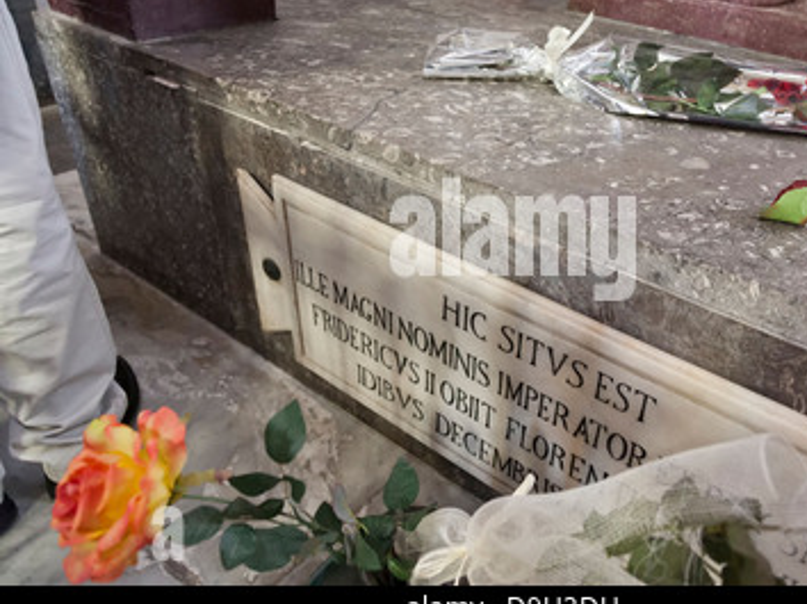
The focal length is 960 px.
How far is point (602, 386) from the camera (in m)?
0.80
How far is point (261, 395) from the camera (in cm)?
111.5
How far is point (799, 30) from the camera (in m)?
1.17
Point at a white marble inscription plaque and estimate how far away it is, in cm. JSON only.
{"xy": [504, 368], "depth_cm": 86.7}
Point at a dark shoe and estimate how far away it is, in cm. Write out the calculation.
Position in the image: (126, 418)
Edges: (51, 498), (133, 370)
Apparent span = √((133 − 51)² + (498 − 370)²) = 152 px
Real span ≈ 17.0 cm
Distance = focal length × real span / apparent span = 960 × 17.0 / 152 = 107.4 cm
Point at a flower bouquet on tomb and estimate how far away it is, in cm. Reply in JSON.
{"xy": [698, 85], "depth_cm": 100.1}
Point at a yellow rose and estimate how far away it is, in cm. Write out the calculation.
Position in the image: (117, 493)
Edges: (74, 582), (160, 409)
Apparent span = √((160 − 74)² + (582 − 409)²) = 193 px
Real span ≈ 9.8 cm
Distance = focal length × real span / apparent span = 960 × 9.8 / 193 = 48.7 cm
